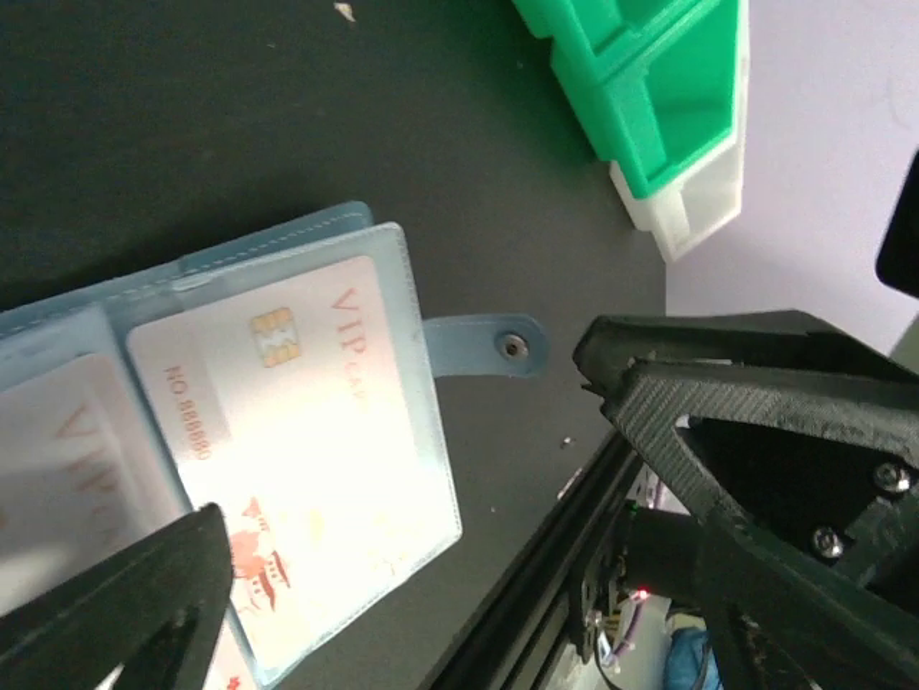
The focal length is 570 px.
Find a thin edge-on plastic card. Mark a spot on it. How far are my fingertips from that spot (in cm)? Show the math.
Where the fingertips would meet: at (465, 545), depth ≈ 9.6 cm
Thin edge-on plastic card: at (289, 384), depth ≈ 11.6 cm
Ahead = object depth − fingertip depth = 11.6 − 9.6 = 2.0 cm
Right of the fingertips ≈ -3.6 cm
Down from the fingertips ≈ -2.6 cm
Total distance = √(ahead² + right² + down²) = √(2.0² + (-3.6)² + (-2.6)²) = 4.9 cm
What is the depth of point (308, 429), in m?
0.121
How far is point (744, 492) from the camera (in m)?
0.149
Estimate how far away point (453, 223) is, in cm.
21.0
